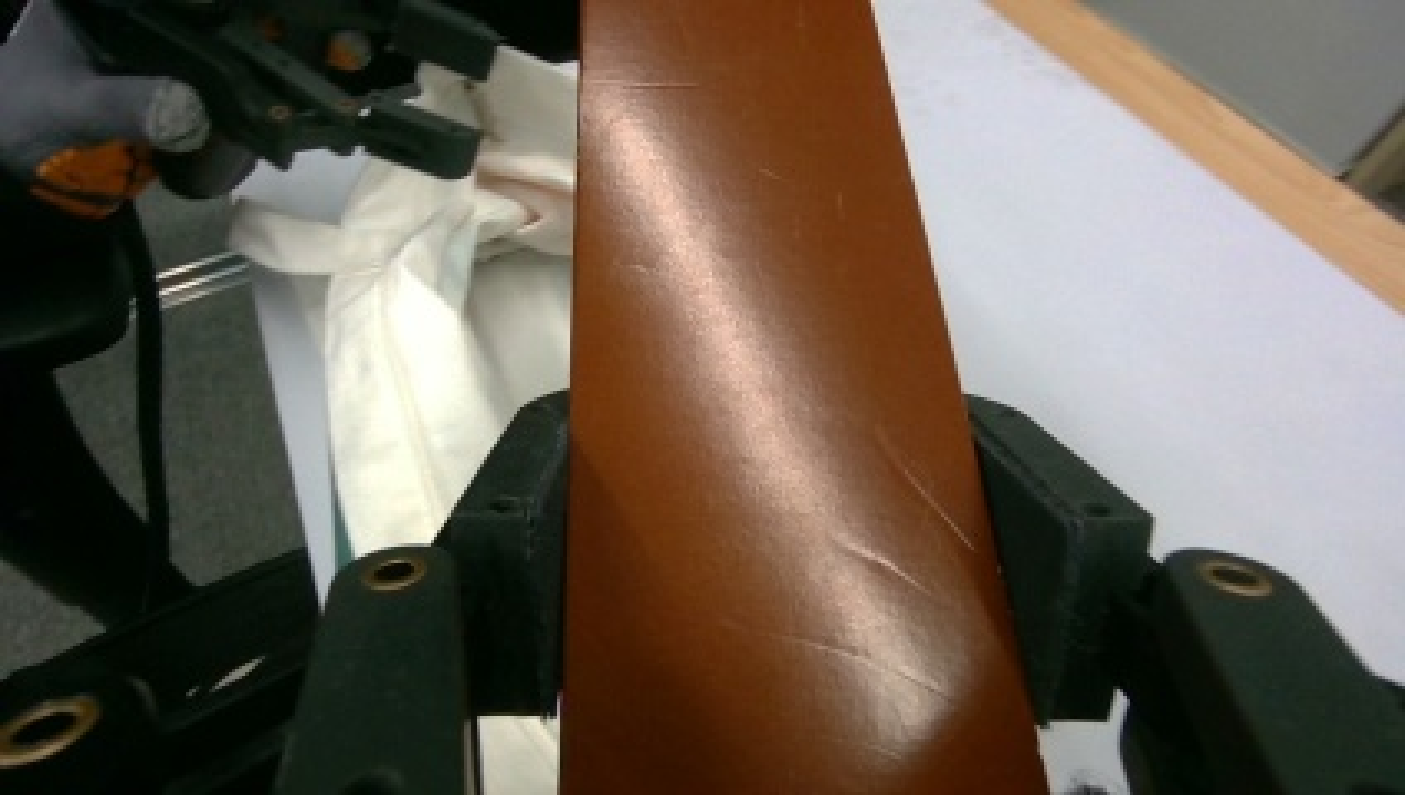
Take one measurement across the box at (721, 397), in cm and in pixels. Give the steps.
Real size ≈ 4.9 cm
Edge pixels: (571, 397), (962, 397)
Size in pixels = 962 - 571 = 391 px
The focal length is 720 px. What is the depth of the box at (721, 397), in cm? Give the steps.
Depth = focal length * real size / size in pixels = 720 * 4.9 / 391 = 9.0 cm
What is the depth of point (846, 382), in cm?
9.1
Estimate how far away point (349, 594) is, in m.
0.06
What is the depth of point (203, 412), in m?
1.06
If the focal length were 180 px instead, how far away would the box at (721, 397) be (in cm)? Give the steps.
Depth = focal length * real size / size in pixels = 180 * 4.9 / 391 = 2.3 cm
